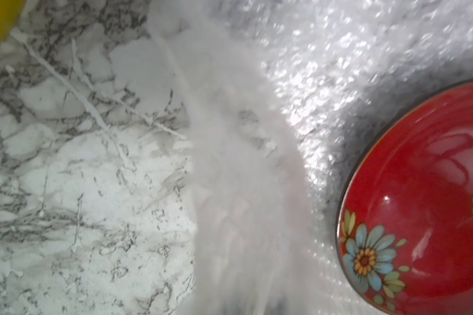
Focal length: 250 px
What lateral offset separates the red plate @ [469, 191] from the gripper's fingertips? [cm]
right 14.3 centimetres
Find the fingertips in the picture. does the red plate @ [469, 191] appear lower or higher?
higher
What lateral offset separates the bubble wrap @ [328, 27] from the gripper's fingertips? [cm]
right 4.4 centimetres
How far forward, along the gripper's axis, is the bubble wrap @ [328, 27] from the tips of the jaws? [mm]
approximately 94 millimetres
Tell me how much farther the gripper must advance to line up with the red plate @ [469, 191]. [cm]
approximately 7.4 centimetres
